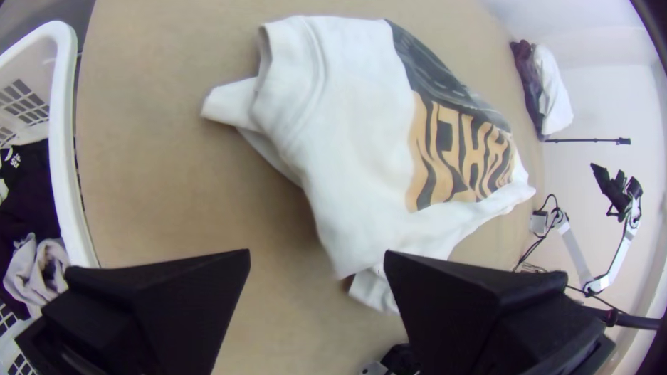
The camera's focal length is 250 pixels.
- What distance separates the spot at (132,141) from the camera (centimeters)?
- about 12.6 cm
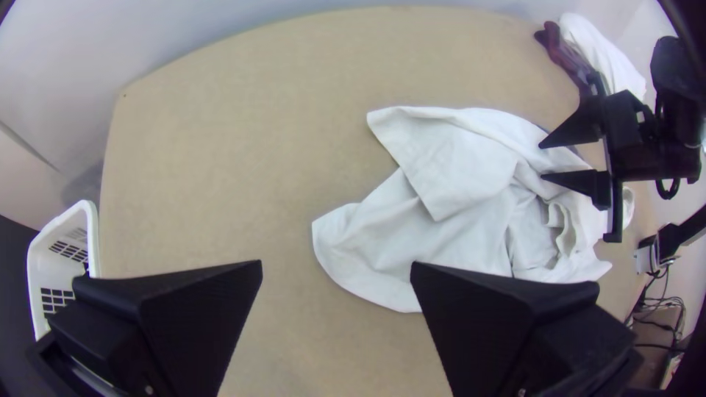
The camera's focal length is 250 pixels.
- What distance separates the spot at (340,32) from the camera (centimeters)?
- about 35.6 cm
